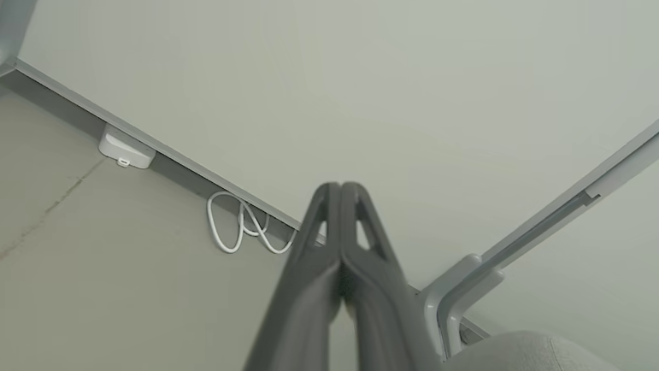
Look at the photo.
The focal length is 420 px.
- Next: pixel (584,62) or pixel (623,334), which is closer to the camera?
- pixel (584,62)
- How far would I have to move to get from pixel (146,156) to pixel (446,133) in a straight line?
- 56.5 cm
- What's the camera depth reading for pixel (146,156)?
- 80.9 cm
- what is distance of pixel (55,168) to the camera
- 70.3 cm
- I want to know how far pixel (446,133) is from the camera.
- 74.6 cm
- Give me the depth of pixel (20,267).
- 57.0 cm
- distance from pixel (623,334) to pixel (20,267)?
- 130.1 cm
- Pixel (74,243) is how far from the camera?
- 63.9 cm
